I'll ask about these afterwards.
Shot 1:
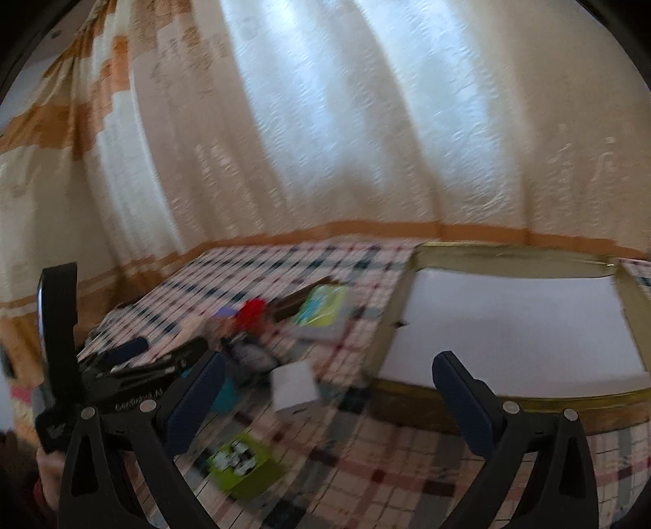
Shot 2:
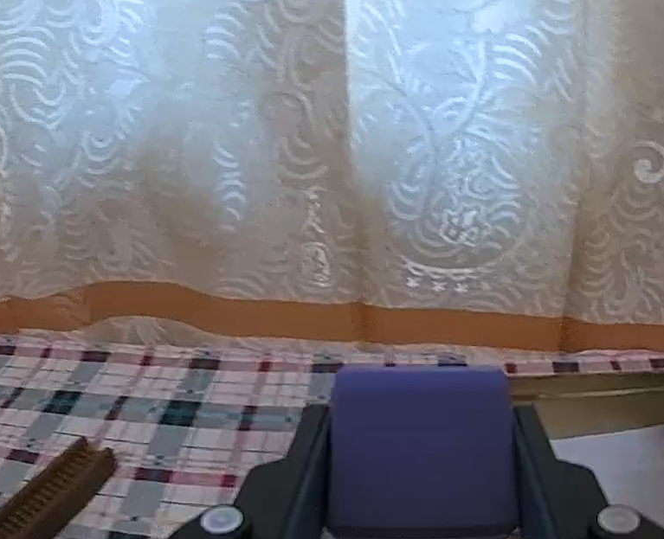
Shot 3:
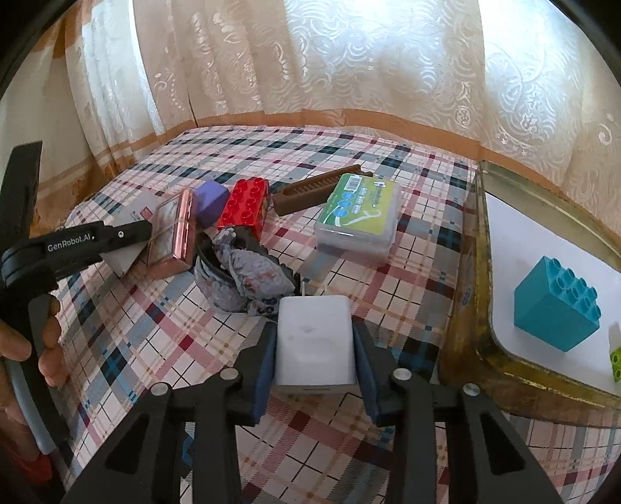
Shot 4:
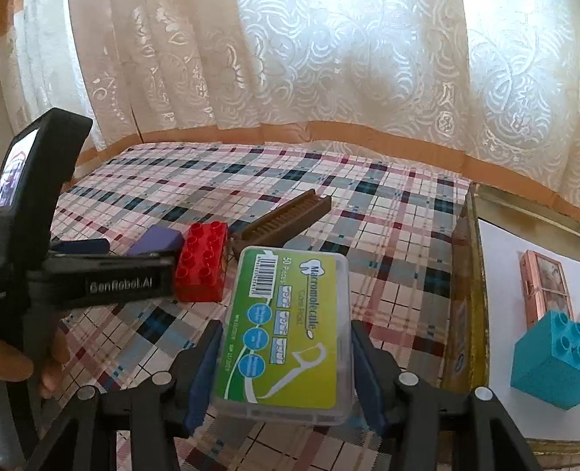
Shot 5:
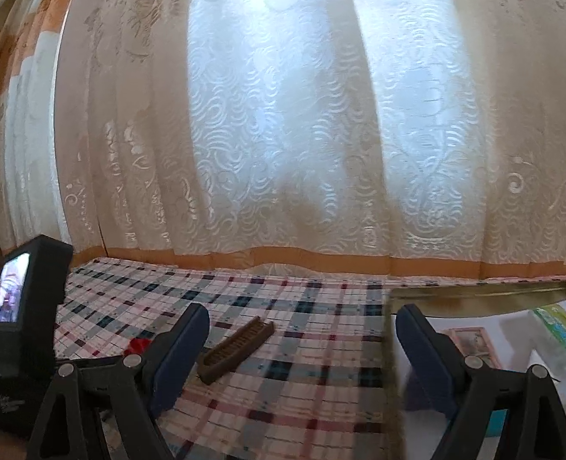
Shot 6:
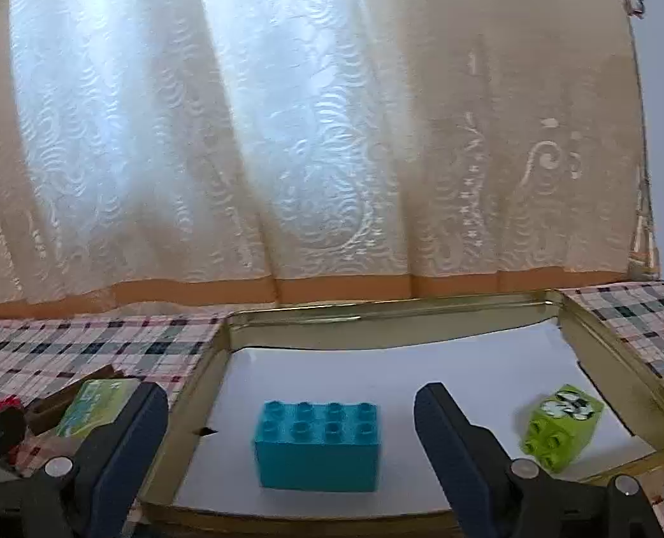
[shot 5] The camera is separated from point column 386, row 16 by 23.8 cm.
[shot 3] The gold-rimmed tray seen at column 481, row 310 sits 8.0 cm from the camera.
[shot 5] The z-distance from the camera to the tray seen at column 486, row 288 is 21.8 cm.
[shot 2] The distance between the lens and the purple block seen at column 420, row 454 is 10.1 cm.
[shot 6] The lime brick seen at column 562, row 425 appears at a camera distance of 17.3 cm.
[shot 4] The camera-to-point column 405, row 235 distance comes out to 21.3 cm.
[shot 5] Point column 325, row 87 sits 29.0 cm from the camera.
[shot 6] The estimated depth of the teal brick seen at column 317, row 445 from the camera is 17.4 cm.
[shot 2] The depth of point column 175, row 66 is 32.2 cm.
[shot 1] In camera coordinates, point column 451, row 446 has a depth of 12.7 cm.
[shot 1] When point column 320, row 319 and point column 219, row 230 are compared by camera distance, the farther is point column 219, row 230.
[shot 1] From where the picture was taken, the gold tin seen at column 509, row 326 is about 19.2 cm away.
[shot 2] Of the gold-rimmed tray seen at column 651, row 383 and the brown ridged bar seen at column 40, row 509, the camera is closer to the brown ridged bar.
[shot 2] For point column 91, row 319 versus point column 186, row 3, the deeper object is point column 91, row 319.
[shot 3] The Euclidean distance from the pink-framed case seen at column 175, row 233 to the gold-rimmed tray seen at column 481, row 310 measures 19.5 cm.
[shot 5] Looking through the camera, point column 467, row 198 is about 28.4 cm away.
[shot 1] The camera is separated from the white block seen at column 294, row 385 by 18.8 cm.
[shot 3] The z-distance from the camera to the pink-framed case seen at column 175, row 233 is 15.7 cm.
